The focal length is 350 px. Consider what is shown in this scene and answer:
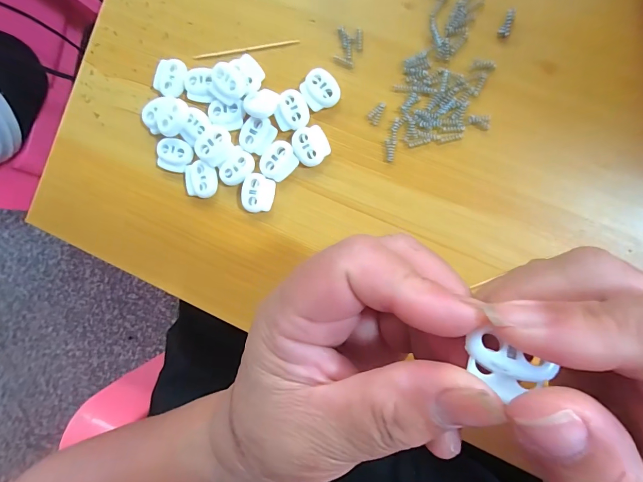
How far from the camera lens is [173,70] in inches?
7.98

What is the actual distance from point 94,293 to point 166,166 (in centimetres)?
80.1

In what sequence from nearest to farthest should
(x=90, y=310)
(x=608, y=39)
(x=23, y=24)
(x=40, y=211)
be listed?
(x=608, y=39) < (x=40, y=211) < (x=23, y=24) < (x=90, y=310)

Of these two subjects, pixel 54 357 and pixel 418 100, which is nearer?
pixel 418 100

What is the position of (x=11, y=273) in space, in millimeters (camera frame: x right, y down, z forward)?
(-789, 83, 880)

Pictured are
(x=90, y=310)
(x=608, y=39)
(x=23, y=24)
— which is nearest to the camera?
(x=608, y=39)

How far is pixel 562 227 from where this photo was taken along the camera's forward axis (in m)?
0.180

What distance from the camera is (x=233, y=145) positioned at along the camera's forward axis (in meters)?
0.197

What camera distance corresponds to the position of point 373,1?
0.626 feet

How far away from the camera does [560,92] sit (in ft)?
0.578

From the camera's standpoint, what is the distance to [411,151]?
0.187 meters

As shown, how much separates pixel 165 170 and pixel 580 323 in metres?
0.210

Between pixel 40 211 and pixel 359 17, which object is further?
pixel 40 211

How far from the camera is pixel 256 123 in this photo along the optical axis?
0.642 ft

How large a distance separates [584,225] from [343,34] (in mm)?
163

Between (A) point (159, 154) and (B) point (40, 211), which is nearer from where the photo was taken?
(A) point (159, 154)

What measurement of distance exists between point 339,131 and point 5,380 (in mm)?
1174

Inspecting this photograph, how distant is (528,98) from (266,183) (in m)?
0.146

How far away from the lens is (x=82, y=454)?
0.658 ft

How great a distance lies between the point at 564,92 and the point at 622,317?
0.486 ft

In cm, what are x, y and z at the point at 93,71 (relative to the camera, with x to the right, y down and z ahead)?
(-14.3, -10.7, 21.7)

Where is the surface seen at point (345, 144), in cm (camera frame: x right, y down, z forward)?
(1.4, -5.4, 19.3)

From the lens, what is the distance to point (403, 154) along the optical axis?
0.617 ft
